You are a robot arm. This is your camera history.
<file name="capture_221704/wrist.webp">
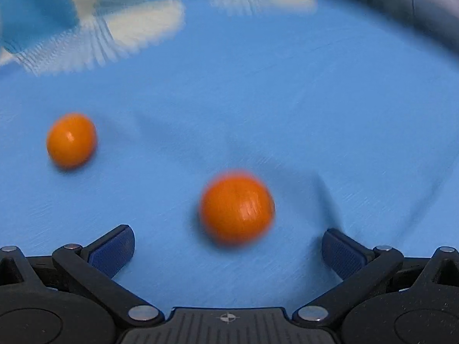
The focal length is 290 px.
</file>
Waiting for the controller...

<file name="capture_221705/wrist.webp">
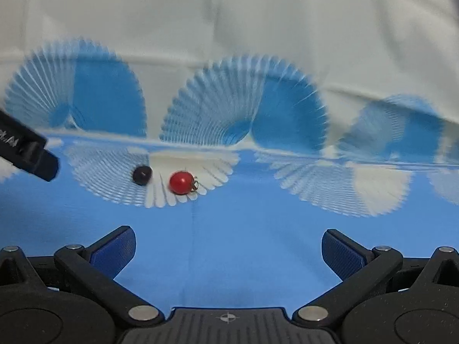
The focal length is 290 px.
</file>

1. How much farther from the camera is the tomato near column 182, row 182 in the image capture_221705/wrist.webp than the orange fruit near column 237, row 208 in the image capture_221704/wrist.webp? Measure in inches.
9.2 in
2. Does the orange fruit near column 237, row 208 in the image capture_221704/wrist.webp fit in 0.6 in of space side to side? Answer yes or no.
no
